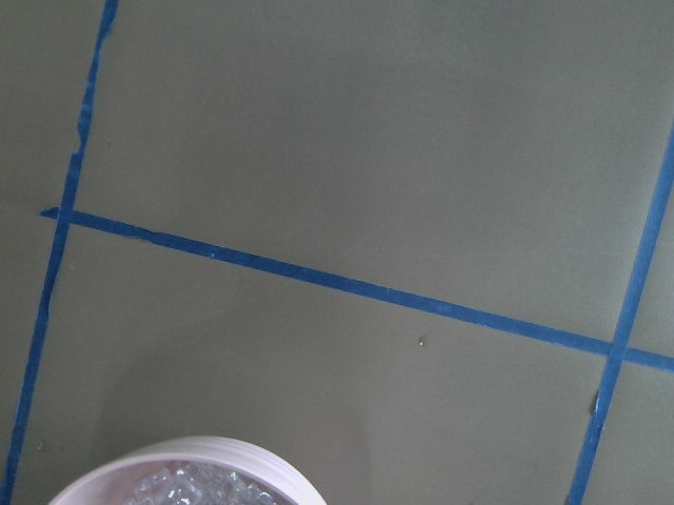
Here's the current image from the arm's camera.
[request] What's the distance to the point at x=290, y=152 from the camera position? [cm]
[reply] 34.0 cm.
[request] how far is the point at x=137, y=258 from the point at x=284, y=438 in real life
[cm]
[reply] 16.7 cm.
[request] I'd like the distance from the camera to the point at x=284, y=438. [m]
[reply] 0.348 m.
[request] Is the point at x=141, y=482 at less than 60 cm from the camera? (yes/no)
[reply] Yes.
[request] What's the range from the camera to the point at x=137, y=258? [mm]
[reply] 350 mm.
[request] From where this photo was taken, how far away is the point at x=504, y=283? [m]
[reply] 0.334 m.
